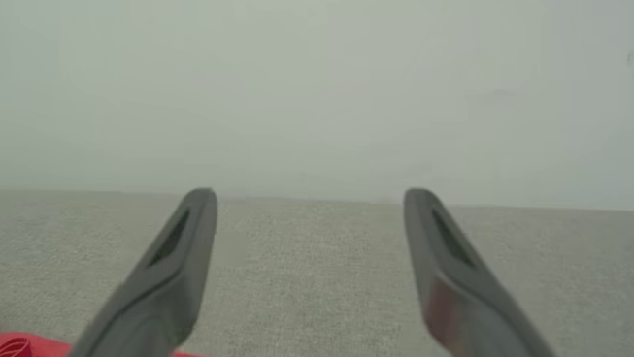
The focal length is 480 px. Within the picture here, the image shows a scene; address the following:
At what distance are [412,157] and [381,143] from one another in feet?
0.157

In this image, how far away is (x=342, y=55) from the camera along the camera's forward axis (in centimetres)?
62.7

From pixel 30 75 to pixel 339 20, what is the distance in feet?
1.582

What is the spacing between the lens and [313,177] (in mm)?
698

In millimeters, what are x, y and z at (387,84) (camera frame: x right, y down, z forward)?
(93, -125, 632)

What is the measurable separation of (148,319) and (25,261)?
404mm

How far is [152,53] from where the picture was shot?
667mm

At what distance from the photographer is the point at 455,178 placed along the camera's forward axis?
66.6cm

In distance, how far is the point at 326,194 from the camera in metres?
0.704

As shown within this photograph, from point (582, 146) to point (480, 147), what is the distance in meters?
0.127

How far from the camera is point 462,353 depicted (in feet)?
0.254

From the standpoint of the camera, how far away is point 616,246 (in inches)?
15.77

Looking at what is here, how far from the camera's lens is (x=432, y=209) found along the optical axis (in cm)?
10.0

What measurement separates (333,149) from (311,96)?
0.082m

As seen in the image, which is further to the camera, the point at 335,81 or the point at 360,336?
the point at 335,81

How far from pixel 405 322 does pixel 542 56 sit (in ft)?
1.408

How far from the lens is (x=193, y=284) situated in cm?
8.7

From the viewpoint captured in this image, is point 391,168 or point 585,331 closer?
point 585,331

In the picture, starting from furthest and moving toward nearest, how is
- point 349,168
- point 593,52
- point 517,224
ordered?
1. point 349,168
2. point 593,52
3. point 517,224

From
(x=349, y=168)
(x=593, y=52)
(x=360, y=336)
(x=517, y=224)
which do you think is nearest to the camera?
(x=360, y=336)

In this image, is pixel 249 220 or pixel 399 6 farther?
pixel 399 6

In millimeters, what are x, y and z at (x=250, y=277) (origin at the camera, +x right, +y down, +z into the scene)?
(-51, 76, 364)

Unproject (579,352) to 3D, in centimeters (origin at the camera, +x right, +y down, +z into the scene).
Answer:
(15.9, 10.6, 29.1)
